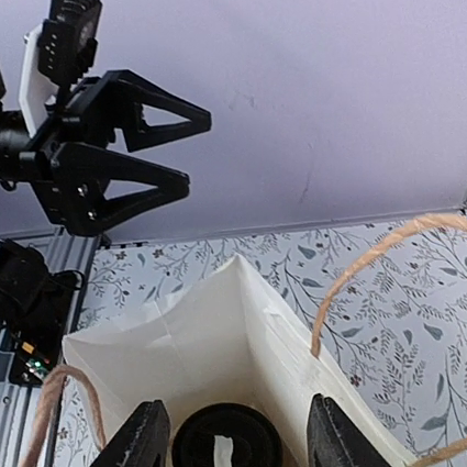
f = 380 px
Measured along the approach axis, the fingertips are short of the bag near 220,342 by 13 cm.
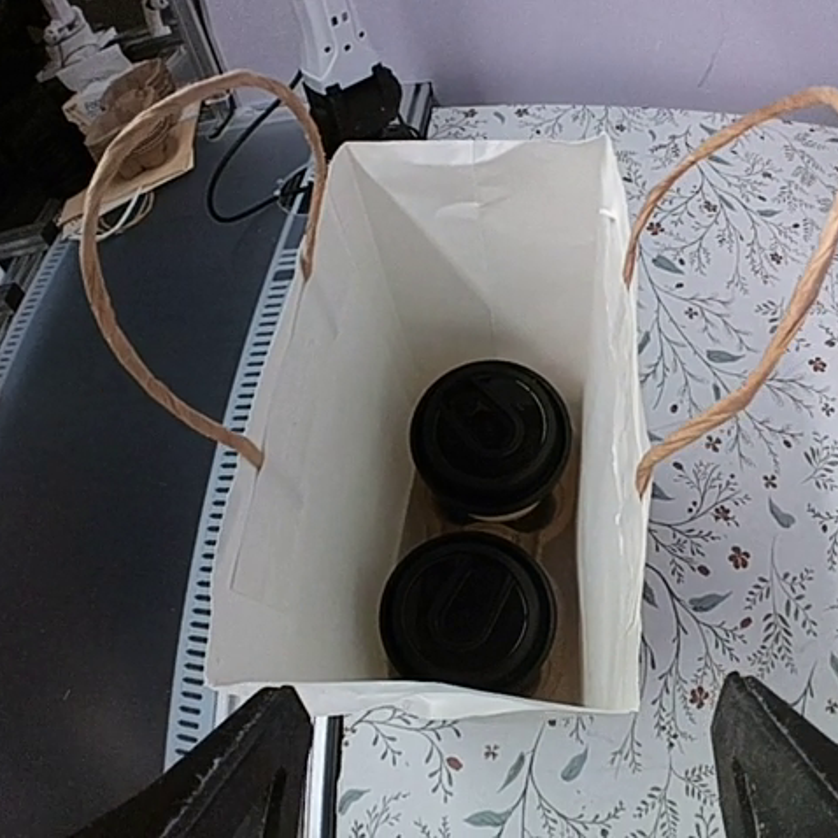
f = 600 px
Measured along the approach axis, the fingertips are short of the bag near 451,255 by 22 cm.
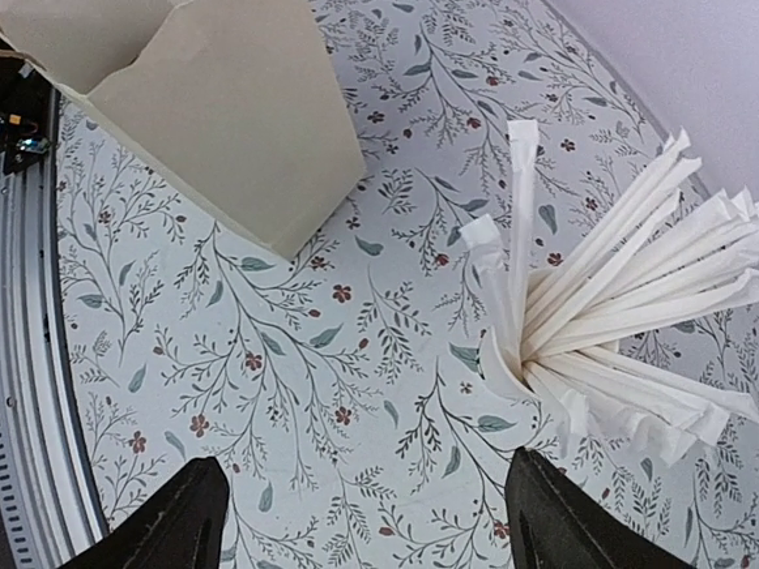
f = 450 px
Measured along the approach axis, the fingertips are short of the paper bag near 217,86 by 16 cm.
